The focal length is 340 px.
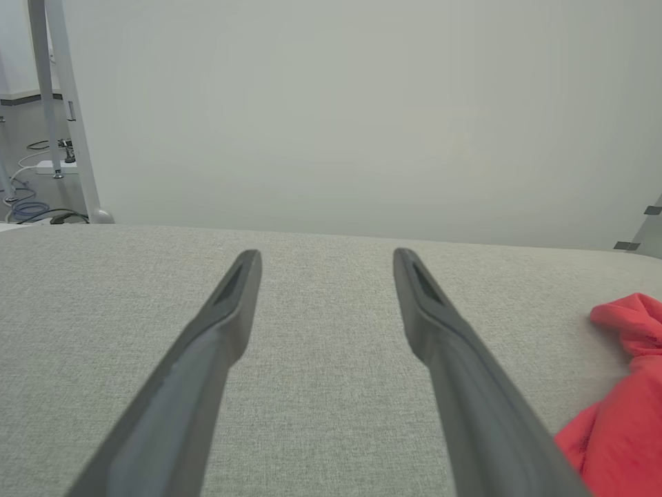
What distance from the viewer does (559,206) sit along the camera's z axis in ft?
2.366

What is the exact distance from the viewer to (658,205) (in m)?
0.734

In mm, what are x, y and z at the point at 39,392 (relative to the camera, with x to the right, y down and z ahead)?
(-193, 96, 209)

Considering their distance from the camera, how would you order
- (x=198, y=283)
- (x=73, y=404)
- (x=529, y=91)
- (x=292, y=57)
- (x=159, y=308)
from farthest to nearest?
1. (x=529, y=91)
2. (x=292, y=57)
3. (x=198, y=283)
4. (x=159, y=308)
5. (x=73, y=404)

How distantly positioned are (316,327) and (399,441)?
0.108m

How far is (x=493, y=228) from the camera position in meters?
0.743

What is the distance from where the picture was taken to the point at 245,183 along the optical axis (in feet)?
2.140

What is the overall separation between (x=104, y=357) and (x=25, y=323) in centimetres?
8.6

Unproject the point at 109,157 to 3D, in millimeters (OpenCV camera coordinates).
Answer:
(-420, -174, 607)

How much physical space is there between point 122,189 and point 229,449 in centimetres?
61.5

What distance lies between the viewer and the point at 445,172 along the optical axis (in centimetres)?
66.6

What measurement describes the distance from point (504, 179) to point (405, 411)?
1.926 ft

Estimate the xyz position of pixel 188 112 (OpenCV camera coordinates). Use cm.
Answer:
(-25.2, -24.1, 57.4)

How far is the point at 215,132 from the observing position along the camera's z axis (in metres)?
0.596

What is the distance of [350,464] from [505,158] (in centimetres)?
63.5

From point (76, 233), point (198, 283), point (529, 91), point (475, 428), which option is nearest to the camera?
point (475, 428)

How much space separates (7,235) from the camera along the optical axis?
0.379 m

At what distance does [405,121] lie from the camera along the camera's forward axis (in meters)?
0.608

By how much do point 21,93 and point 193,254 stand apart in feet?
9.982

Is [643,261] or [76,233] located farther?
[643,261]

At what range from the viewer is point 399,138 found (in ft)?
2.046

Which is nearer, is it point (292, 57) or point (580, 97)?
point (292, 57)
